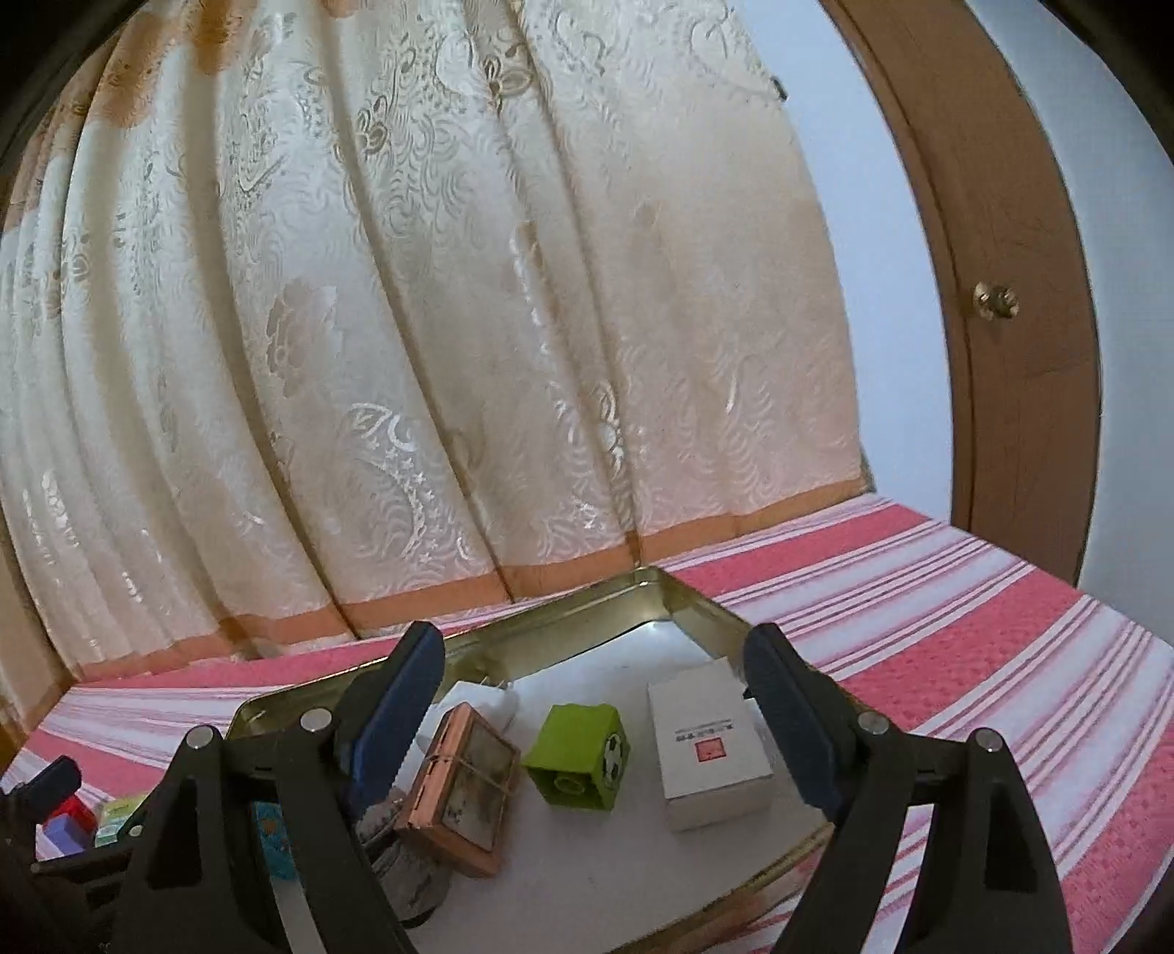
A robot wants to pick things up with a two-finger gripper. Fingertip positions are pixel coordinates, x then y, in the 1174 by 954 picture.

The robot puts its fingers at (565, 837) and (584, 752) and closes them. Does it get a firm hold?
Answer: No

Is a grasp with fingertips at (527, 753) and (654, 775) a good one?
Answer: Yes

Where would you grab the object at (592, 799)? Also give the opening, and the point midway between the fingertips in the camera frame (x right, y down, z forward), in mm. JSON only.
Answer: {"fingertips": [[542, 837], [621, 705]], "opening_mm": 83, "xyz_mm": [-3, 120, 182]}

